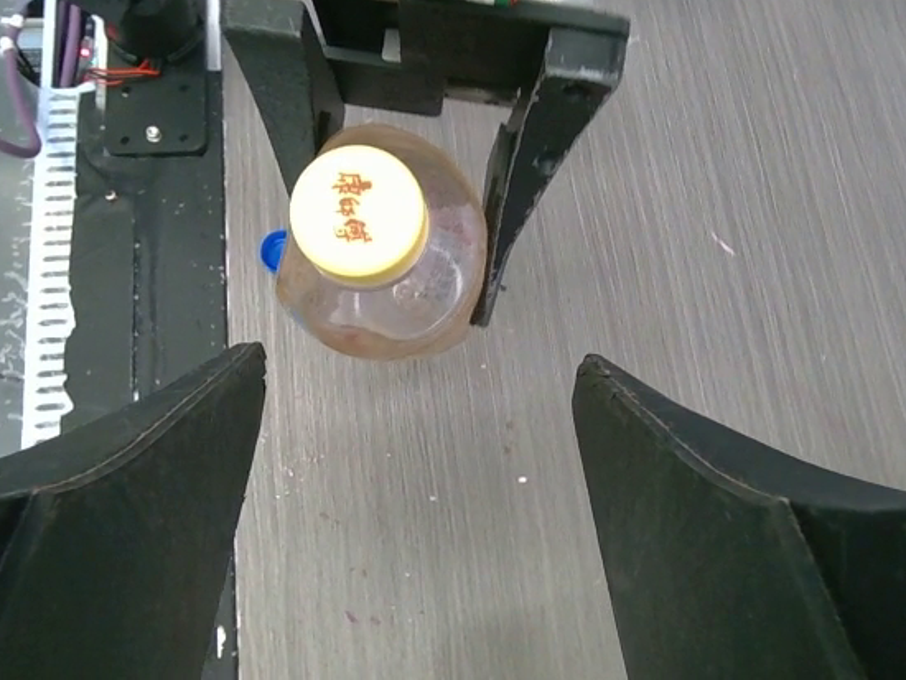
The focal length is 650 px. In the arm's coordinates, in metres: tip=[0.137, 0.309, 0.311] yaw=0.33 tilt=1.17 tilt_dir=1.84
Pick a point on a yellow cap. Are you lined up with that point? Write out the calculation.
Yellow cap: at (359, 219)
Going straight down, the gripper lands at: (364, 435)
Gap right in the image: about -0.015 m
Gap up in the image: about 0.027 m
Image right, in the arm's axes = (cos(yaw), sin(yaw)) = (cos(0.33), sin(0.33)) = (0.946, 0.324)
Image up, in the arm's axes = (-sin(yaw), cos(yaw)) = (-0.324, 0.946)
Move = gap right * image right + gap up * image up = -0.015 * (0.946, 0.324) + 0.027 * (-0.324, 0.946) = (-0.023, 0.021) m
New position = tip + move = (0.137, 0.309) + (-0.023, 0.021) = (0.114, 0.330) m
Length of the move = sqrt((-0.023)^2 + 0.021^2) = 0.031 m
Lined up (within 0.02 m)? 0.031 >= 0.02, so no
